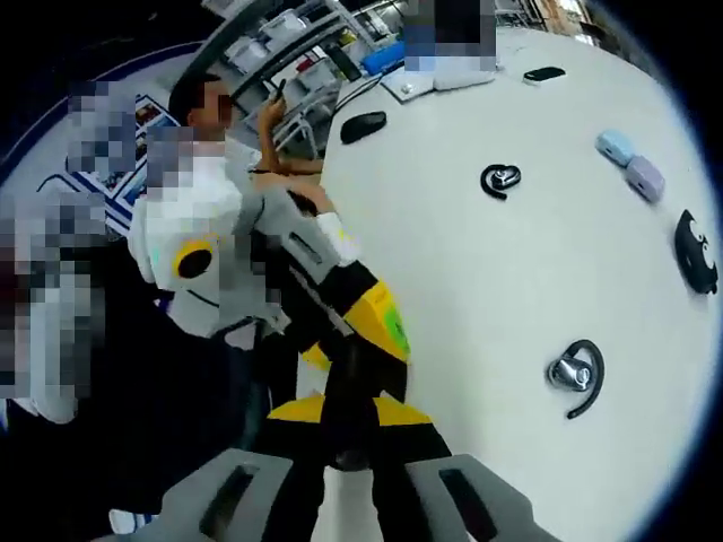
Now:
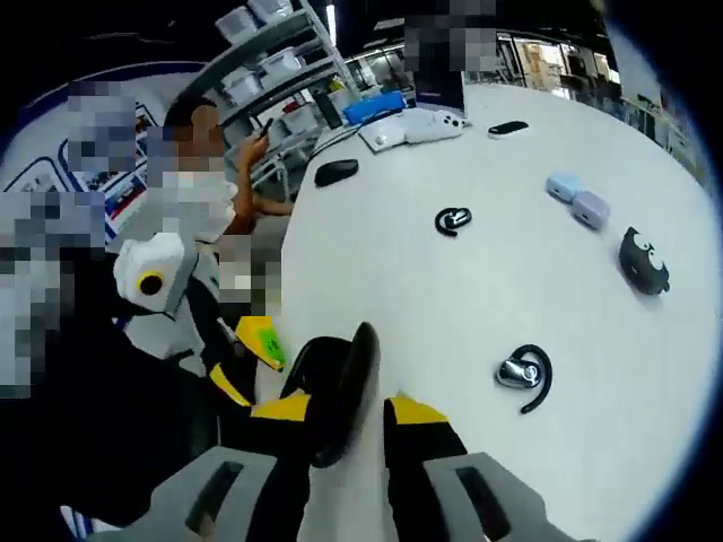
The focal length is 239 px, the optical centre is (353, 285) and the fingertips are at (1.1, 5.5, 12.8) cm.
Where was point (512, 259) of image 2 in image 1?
[566, 231]
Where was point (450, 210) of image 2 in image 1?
[497, 167]
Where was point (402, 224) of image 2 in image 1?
[441, 184]
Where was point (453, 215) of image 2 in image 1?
[501, 173]
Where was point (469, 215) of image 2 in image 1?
[518, 174]
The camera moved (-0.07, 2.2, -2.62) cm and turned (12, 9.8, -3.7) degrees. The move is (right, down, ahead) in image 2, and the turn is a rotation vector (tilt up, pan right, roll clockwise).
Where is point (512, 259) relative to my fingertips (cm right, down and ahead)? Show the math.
Match in image 1: (566, 231)
Lens distortion: too large to triangulate
Depth ≈ 18.5 cm
Right of the camera ≈ 14.8 cm
Down from the camera ≈ -2.5 cm
From the fingertips = (right, down, depth) − fingertips = (14.8, -2.5, 18.5) − (1.1, 5.5, 12.8) = (13.7, -8.0, 5.7) cm
Would the fingertips close on that exact spot? no
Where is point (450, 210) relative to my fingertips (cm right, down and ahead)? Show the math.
Match in image 1: (497, 167)
Lens distortion: too large to triangulate
Depth ≈ 25.1 cm
Right of the camera ≈ 11.2 cm
Down from the camera ≈ -8.7 cm
From the fingertips = (right, down, depth) − fingertips = (11.2, -8.7, 25.1) − (1.1, 5.5, 12.8) = (10.1, -14.2, 12.3) cm
Would the fingertips close on that exact spot? no
